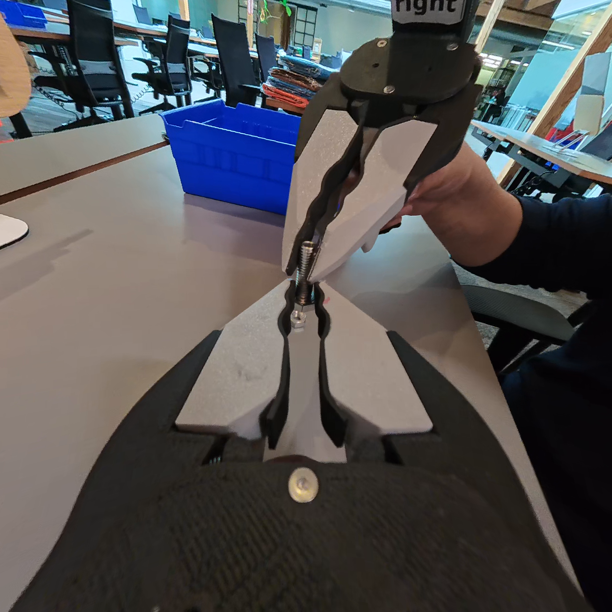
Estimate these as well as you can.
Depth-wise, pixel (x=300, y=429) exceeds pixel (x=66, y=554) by 0.138 meters.
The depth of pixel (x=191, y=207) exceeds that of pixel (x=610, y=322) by 0.113 meters.
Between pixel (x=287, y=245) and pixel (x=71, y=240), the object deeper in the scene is pixel (x=71, y=240).
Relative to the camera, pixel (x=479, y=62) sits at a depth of 0.135 meters.
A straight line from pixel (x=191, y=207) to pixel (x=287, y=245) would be 0.313 meters long.
